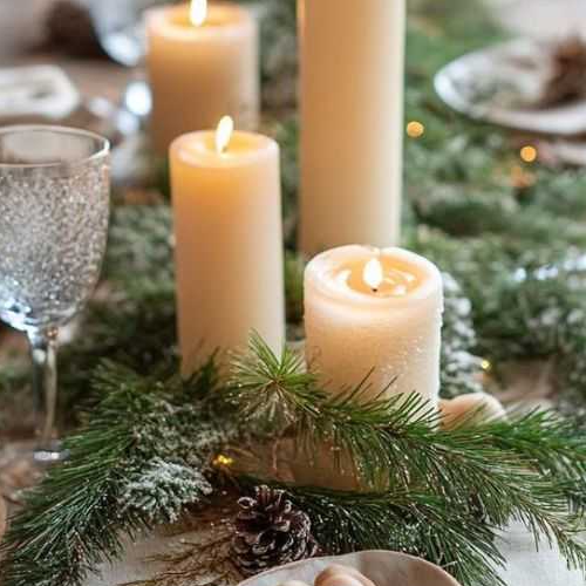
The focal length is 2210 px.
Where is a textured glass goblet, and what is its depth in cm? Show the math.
Pixel: (35, 236)
Edges: (31, 125), (49, 461)
Span in pixels = √((49 − 31)² + (461 − 125)²) = 336 px
True span ≈ 18.0 cm
Distance from the camera = focal length × true span ÷ span in pixels = 2210 × 18.0 ÷ 336 = 118.4 cm
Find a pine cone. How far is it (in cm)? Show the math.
Pixel: (270, 531)
Edges: (249, 576), (287, 493)
Span in pixels = √((287 − 249)² + (576 − 493)²) = 91 px
True span ≈ 4.5 cm
Distance from the camera = focal length × true span ÷ span in pixels = 2210 × 4.5 ÷ 91 = 109.3 cm
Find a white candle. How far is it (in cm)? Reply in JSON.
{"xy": [352, 86], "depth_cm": 132.8}
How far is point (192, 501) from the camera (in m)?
1.130
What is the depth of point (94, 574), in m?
1.114
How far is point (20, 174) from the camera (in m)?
1.168
